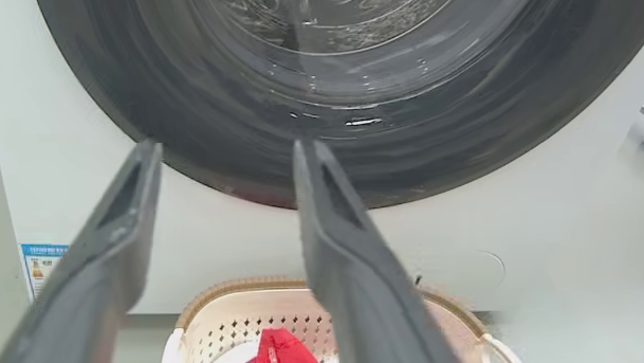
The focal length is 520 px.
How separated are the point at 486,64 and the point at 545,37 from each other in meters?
0.05

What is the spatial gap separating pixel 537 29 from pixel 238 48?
254mm

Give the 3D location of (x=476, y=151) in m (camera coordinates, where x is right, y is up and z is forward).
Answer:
(0.140, 0.028, 0.508)

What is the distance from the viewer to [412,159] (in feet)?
1.64

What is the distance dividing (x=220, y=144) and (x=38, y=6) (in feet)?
0.61

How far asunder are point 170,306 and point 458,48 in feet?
1.42

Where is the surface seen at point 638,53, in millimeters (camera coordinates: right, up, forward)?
(271, 112, 489)

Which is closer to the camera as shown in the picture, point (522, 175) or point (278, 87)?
point (278, 87)

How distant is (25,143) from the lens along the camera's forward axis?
1.447 ft

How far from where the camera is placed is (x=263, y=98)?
1.453 feet

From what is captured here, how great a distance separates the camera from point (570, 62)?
0.47m

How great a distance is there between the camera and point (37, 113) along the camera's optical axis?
42.4 cm

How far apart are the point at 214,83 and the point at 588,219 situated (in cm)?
81.0

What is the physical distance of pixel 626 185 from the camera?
1.14m

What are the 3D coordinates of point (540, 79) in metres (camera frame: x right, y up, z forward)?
(0.188, 0.090, 0.483)

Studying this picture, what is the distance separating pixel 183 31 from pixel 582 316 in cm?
71.8

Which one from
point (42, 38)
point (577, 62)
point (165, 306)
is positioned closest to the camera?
point (42, 38)

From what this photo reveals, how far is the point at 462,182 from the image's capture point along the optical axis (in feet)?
1.73

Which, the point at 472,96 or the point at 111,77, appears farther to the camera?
the point at 472,96

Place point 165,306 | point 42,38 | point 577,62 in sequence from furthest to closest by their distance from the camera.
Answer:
point 165,306, point 577,62, point 42,38

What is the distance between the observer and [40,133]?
437 millimetres

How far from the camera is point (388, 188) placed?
510mm

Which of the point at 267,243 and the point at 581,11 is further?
the point at 267,243
